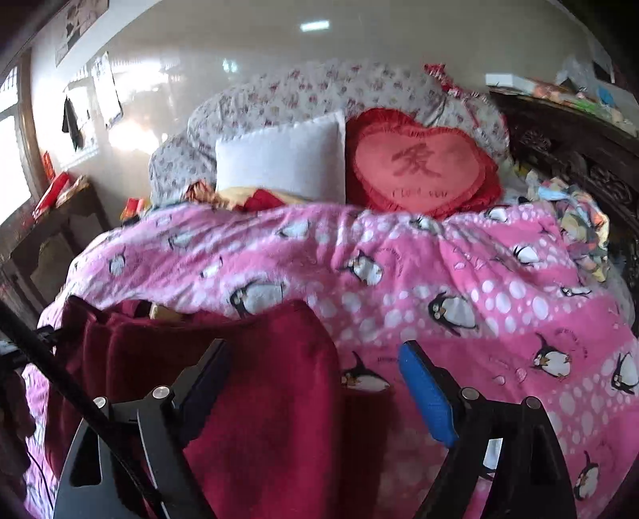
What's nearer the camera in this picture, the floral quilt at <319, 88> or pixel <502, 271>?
Pixel <502, 271>

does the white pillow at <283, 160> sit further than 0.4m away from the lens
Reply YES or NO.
YES

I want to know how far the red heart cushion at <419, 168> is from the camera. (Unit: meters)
0.506m

